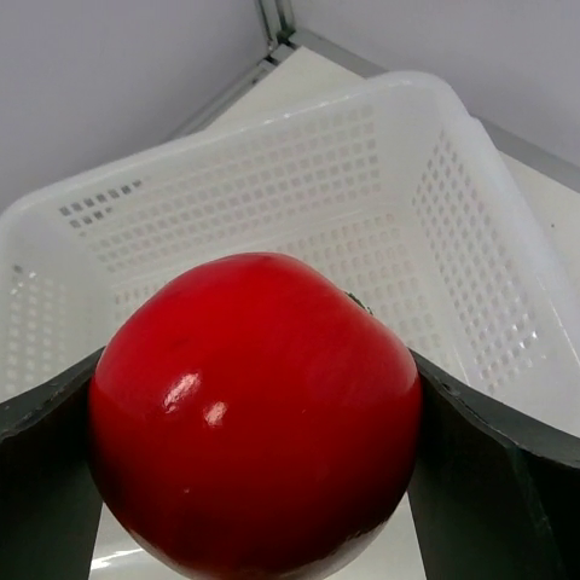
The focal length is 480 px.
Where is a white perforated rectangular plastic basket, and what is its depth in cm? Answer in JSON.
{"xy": [452, 218], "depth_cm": 32.0}
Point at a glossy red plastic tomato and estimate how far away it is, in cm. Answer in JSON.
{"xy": [247, 399], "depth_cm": 8.6}
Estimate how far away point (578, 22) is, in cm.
30.2
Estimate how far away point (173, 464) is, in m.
0.085
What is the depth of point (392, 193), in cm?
38.3
